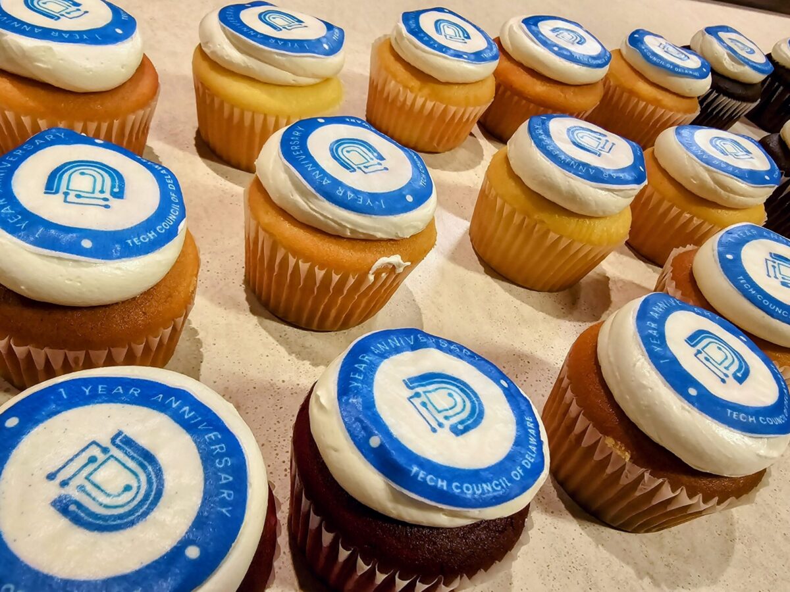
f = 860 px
What's the camera's distance to the cupcake located at 335,221? Roughly is fine. 296 mm.
I'm trying to tell which is farther from the camera, the blue and white logo topper located at 438,419 or the swirl of frosting located at 347,178. The swirl of frosting.
What is the depth separation between the paper cupcake liner located at 615,473 and the chocolate cupcake located at 729,75, the farther of the two? Roughly is fine. 220 mm.
